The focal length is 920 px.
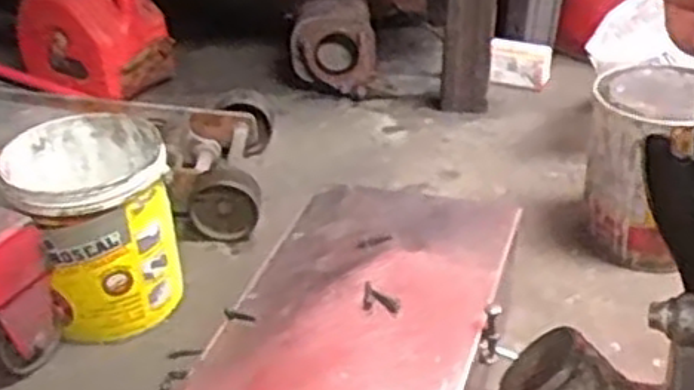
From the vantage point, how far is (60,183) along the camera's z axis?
3.563 ft

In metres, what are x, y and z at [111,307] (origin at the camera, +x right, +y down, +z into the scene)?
(-0.256, 0.123, 1.010)

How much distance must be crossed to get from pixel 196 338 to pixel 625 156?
522 millimetres

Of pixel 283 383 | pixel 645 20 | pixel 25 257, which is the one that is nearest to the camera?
pixel 283 383

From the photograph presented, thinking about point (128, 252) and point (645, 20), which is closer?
point (128, 252)

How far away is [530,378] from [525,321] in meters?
0.754

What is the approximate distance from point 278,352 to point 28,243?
28.3 cm

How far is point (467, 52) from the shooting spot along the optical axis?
1.416 m

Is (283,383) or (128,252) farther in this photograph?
(128,252)

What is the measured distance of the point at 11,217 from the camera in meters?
0.924

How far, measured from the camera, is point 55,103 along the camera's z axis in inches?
51.34

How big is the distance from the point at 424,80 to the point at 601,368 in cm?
131.8

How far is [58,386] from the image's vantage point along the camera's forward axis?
0.982 m

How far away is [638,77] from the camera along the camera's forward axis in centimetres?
110.8

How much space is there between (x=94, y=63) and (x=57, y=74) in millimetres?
62

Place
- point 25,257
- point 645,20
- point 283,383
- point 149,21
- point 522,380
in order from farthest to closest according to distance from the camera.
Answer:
point 149,21 → point 645,20 → point 25,257 → point 283,383 → point 522,380

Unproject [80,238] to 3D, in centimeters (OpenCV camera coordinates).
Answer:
(-27.5, 4.4, 95.6)

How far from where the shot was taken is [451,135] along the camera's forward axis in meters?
1.398

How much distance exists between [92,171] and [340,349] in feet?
1.399

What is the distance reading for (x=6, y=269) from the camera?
90.6 centimetres

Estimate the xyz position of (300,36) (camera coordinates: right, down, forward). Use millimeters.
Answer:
(-74, -252, 1464)

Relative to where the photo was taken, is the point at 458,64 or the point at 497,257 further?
the point at 458,64

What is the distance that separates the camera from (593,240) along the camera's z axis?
1.118m
